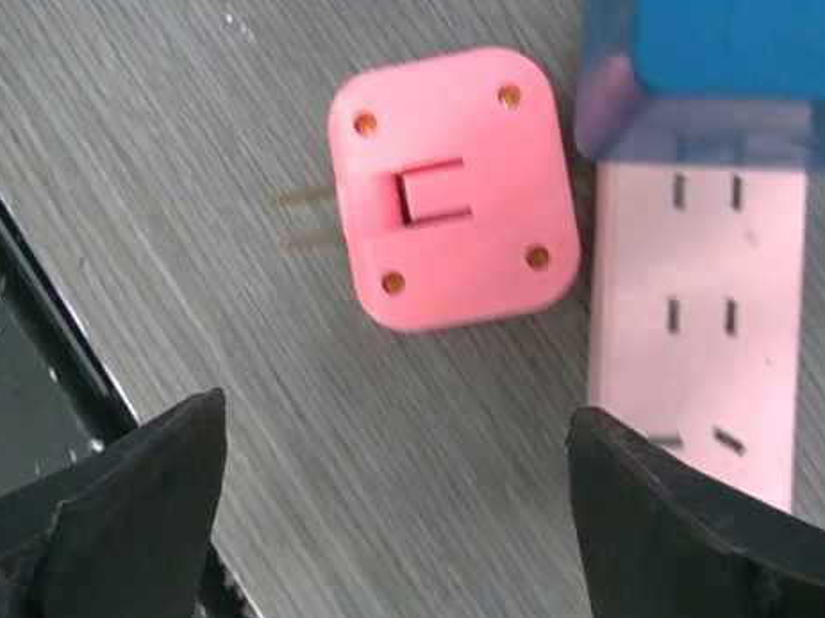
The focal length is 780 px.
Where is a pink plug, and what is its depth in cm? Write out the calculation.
Location: (456, 190)
Edge pixels: (428, 57), (477, 322)
Apparent span = √((477 − 428)² + (322 − 57)²) = 269 px
True span ≈ 6.6 cm
Distance from the camera = focal length × true span ÷ apparent span = 780 × 6.6 ÷ 269 = 19.1 cm
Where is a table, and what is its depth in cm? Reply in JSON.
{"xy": [95, 115], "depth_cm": 21.2}
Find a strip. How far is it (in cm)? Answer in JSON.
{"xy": [693, 338], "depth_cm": 17.4}
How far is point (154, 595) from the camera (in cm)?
10.9
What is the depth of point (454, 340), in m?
0.206
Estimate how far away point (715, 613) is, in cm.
7.6
